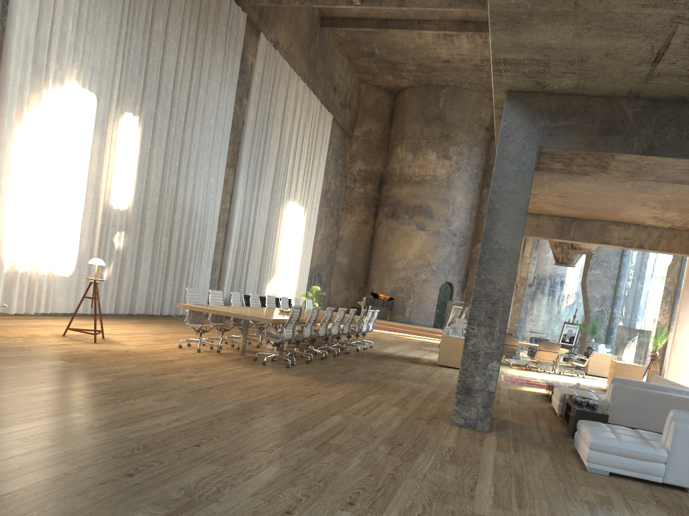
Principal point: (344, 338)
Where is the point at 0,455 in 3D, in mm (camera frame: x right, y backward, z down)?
(-2153, -3700, 739)

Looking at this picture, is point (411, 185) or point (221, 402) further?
point (411, 185)

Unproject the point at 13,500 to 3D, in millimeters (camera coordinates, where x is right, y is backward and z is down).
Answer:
(-1728, -3083, 851)

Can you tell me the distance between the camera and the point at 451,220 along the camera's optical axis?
28.0 meters

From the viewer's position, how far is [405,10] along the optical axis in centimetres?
2097

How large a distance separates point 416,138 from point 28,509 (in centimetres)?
2749

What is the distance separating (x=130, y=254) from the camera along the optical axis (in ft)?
44.3

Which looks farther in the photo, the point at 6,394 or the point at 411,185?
the point at 411,185

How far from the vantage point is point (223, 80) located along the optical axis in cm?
1614

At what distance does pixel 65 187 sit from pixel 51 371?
617 centimetres

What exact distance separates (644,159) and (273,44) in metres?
15.6

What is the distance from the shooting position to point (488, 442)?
628cm

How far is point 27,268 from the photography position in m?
10.7

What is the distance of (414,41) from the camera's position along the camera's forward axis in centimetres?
2339

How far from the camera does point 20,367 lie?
21.0 ft

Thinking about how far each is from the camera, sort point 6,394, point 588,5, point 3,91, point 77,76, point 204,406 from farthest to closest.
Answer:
point 77,76
point 3,91
point 204,406
point 6,394
point 588,5

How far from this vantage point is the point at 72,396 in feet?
18.0

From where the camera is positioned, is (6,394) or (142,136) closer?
(6,394)

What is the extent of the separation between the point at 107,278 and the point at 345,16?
15117 millimetres

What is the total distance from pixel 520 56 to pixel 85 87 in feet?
29.3

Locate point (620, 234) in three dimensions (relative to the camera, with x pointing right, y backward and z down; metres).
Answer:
(6.26, -13.41, -2.35)

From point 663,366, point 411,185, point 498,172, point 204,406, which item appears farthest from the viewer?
point 411,185

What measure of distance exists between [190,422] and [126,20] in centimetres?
1038
